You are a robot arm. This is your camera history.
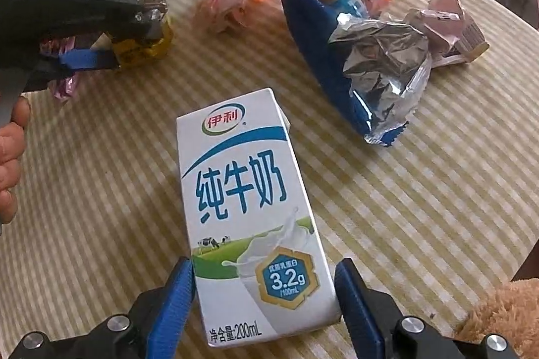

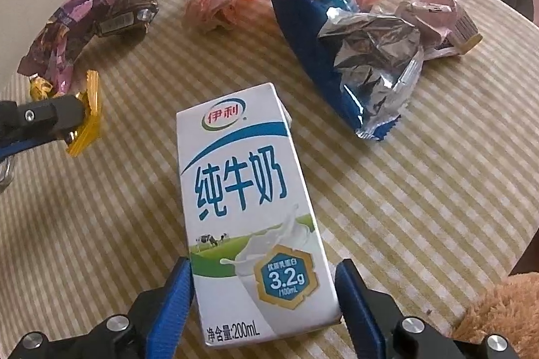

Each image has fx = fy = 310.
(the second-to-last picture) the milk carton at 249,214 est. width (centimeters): 5.0
